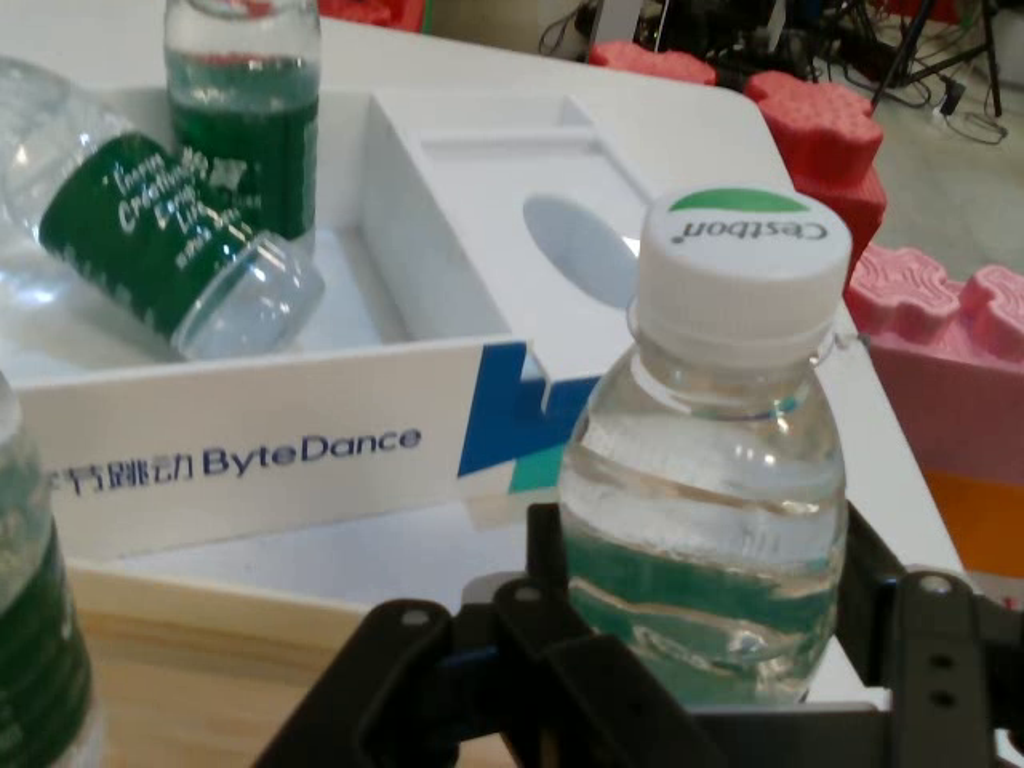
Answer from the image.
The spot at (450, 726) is 15 cm above the table.
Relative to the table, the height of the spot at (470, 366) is 7 cm.
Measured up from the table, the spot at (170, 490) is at 3 cm.
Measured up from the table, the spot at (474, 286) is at 7 cm.
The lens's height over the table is 27 cm.
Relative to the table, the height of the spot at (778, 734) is 18 cm.
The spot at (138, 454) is 5 cm above the table.
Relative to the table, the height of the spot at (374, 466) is 3 cm.
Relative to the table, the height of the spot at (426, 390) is 6 cm.
